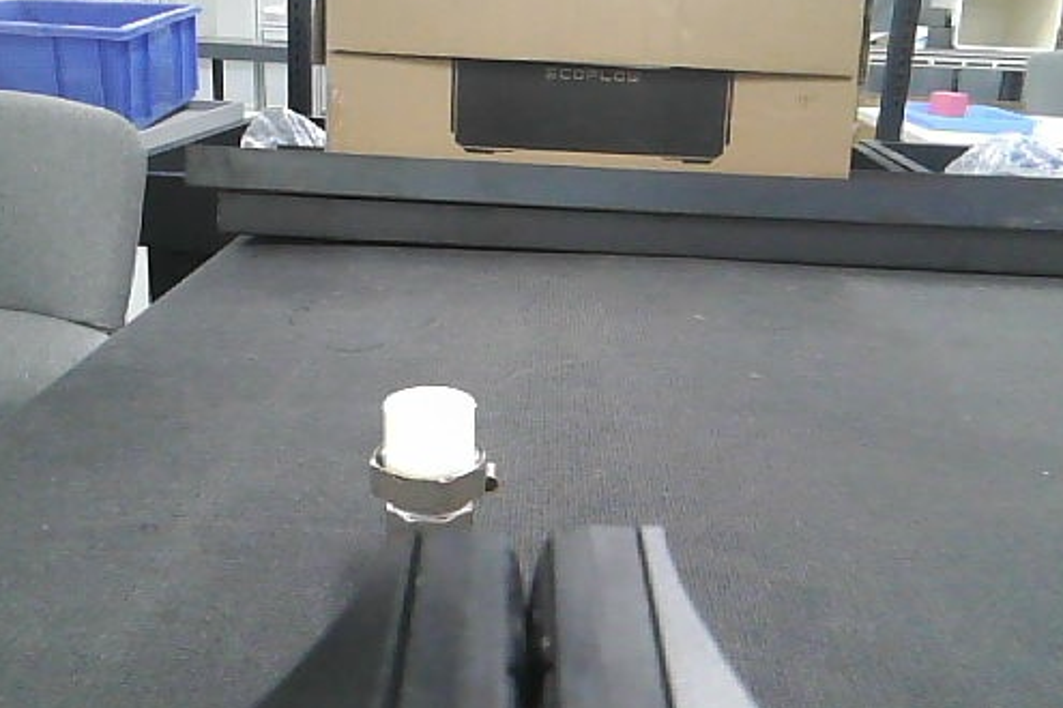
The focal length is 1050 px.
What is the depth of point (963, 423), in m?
0.585
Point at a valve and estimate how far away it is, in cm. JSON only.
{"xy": [430, 453], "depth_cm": 37.6}
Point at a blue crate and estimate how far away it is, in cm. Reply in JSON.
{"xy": [63, 52], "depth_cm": 142.8}
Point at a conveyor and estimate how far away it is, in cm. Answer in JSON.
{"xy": [879, 470], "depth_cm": 52.5}
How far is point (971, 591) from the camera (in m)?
0.422
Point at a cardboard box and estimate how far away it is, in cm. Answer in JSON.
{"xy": [595, 37], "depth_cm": 88.4}
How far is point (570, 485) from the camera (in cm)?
50.2
